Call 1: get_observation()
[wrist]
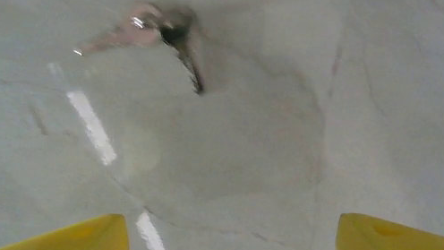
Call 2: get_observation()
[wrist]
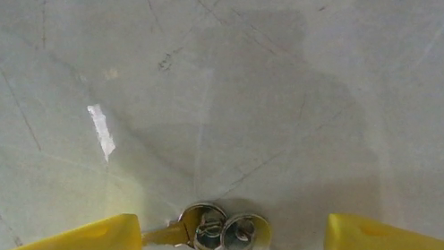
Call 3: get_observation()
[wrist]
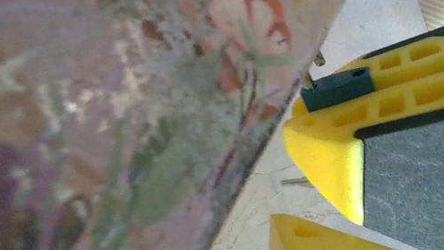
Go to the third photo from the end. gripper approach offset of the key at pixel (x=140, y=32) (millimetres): 48
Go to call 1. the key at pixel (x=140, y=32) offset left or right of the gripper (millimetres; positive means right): -30
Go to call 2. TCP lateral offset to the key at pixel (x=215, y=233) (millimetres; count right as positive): -5
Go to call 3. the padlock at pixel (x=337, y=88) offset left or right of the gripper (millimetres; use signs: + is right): 36
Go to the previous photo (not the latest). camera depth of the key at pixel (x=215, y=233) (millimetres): 97
